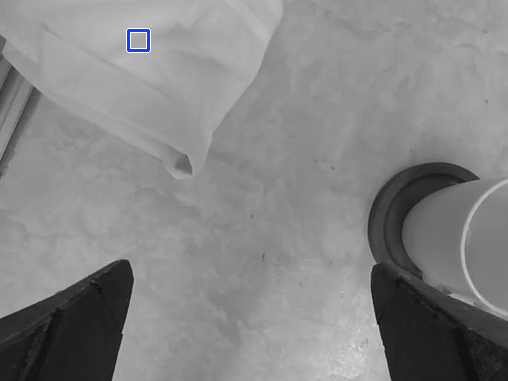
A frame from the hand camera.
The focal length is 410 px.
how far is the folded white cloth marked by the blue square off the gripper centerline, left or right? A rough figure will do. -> Looks like 8 cm left.
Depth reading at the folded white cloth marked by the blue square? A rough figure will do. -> It's roughly 30 cm from the lens.
